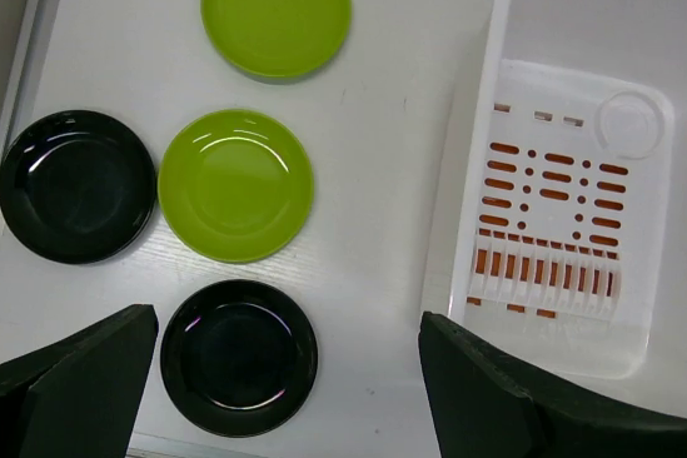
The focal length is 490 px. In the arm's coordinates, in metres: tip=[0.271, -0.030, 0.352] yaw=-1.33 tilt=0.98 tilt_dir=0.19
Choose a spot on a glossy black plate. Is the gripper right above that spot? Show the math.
Glossy black plate: pixel (76, 178)
Spot straight below the gripper: (275, 313)
Gap right in the image ≈ -0.196 m
Gap up in the image ≈ 0.132 m
Image right, in the arm's axes = (cos(yaw), sin(yaw)) = (cos(-1.33), sin(-1.33)) = (0.238, -0.971)
Image up, in the arm's axes = (-sin(yaw), cos(yaw)) = (0.971, 0.238)
Move = gap right × image right + gap up × image up = -0.196 × (0.238, -0.971) + 0.132 × (0.971, 0.238) = (0.082, 0.222) m
New position = tip + move = (0.271, -0.030) + (0.082, 0.222) = (0.353, 0.192) m
Length of the move = √(0.082² + 0.222²) = 0.237 m
Lined up (within 0.02 m)? 0.237 ≥ 0.02, so no
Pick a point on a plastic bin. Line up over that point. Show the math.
Plastic bin: pixel (569, 203)
Spot straight below the gripper: (275, 313)
Gap right in the image ≈ 0.294 m
Gap up in the image ≈ 0.111 m
Image right, in the arm's axes = (cos(yaw), sin(yaw)) = (cos(-1.33), sin(-1.33)) = (0.238, -0.971)
Image up, in the arm's axes = (-sin(yaw), cos(yaw)) = (0.971, 0.238)
Move = gap right × image right + gap up × image up = 0.294 × (0.238, -0.971) + 0.111 × (0.971, 0.238) = (0.178, -0.259) m
New position = tip + move = (0.271, -0.030) + (0.178, -0.259) = (0.449, -0.289) m
Length of the move = √(0.178² + (-0.259)²) = 0.314 m
Lined up before moving (within 0.02 m)? 0.314 ≥ 0.02, so no
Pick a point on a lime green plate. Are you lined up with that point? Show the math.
Lime green plate: pixel (277, 15)
Spot straight below the gripper: (275, 313)
Gap right in the image ≈ -0.001 m
Gap up in the image ≈ 0.305 m
Image right, in the arm's axes = (cos(yaw), sin(yaw)) = (cos(-1.33), sin(-1.33)) = (0.238, -0.971)
Image up, in the arm's axes = (-sin(yaw), cos(yaw)) = (0.971, 0.238)
Move = gap right × image right + gap up × image up = -0.001 × (0.238, -0.971) + 0.305 × (0.971, 0.238) = (0.296, 0.074) m
New position = tip + move = (0.271, -0.030) + (0.296, 0.074) = (0.567, 0.044) m
Length of the move = √(0.296² + 0.074²) = 0.305 m
Lined up (within 0.02 m)? 0.305 ≥ 0.02, so no
